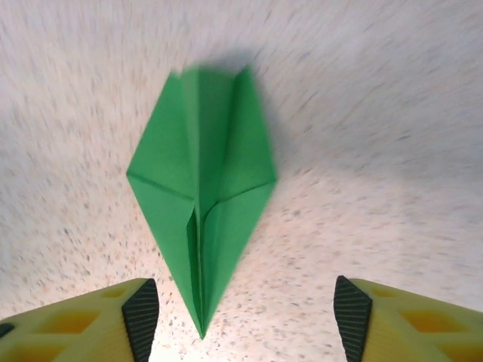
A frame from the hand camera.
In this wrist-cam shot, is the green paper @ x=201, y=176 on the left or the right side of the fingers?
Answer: Left
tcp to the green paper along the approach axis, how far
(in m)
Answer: Approx. 0.122 meters
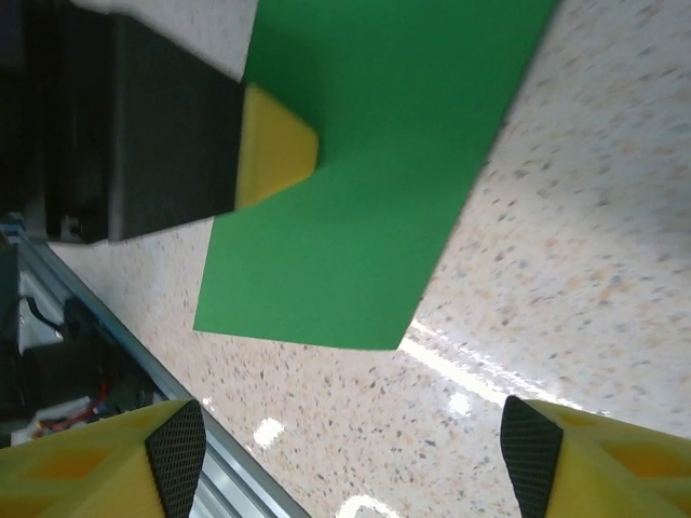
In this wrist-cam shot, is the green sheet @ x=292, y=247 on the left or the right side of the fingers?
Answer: Left
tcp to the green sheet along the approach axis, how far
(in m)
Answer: Approx. 0.083 meters
